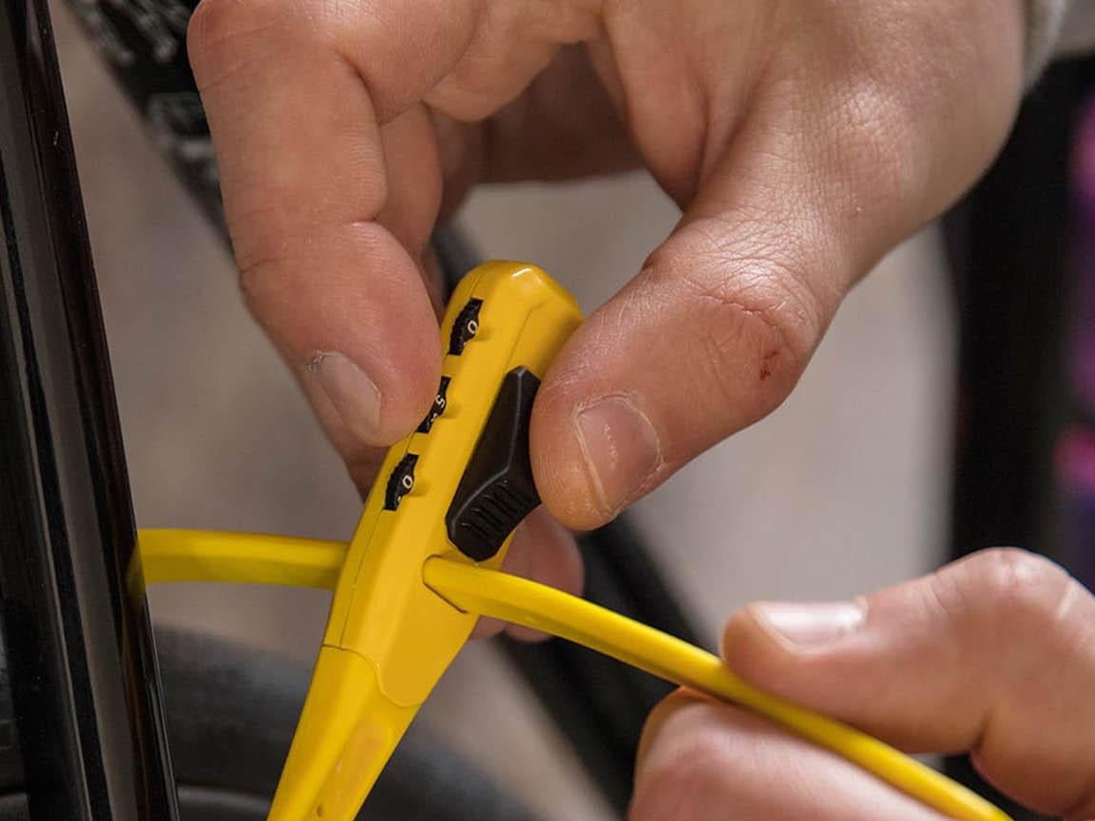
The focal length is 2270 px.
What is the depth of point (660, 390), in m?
0.304
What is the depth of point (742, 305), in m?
0.312
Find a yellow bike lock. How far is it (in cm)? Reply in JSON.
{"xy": [337, 738], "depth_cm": 28.3}
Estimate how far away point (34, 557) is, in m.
0.270
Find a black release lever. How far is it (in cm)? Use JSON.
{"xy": [497, 474], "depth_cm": 30.1}
